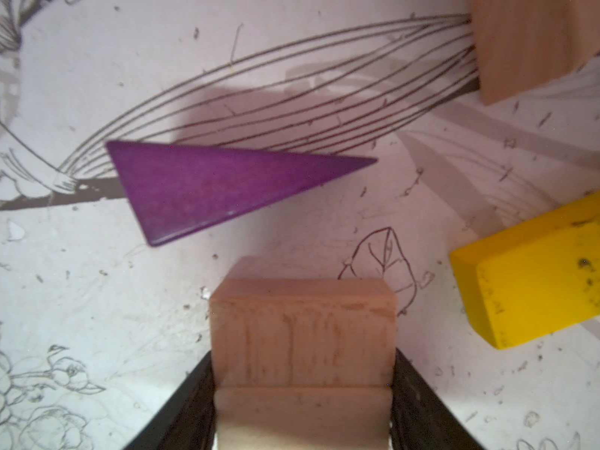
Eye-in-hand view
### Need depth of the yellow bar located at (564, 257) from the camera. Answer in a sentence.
It's about 0.076 metres away.

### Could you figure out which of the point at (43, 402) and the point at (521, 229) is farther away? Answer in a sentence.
The point at (43, 402) is the more distant one.

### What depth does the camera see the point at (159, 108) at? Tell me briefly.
Close to 0.085 metres.

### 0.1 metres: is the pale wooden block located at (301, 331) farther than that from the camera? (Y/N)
N.

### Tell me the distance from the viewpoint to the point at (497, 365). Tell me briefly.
Around 0.098 metres.

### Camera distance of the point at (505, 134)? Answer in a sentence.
The camera is 0.084 metres from the point at (505, 134).

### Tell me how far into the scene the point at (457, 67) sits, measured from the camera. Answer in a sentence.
The camera is 0.081 metres from the point at (457, 67).

